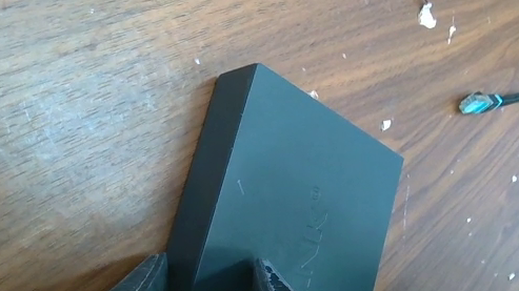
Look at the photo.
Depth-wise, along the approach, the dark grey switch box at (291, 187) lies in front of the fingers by three centimetres.
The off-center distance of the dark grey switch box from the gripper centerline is three centimetres right.
